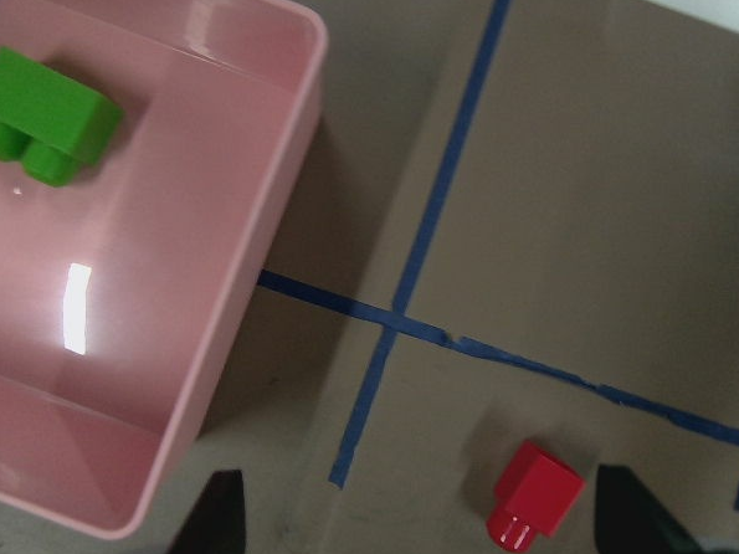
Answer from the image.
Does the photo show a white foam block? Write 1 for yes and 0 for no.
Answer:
0
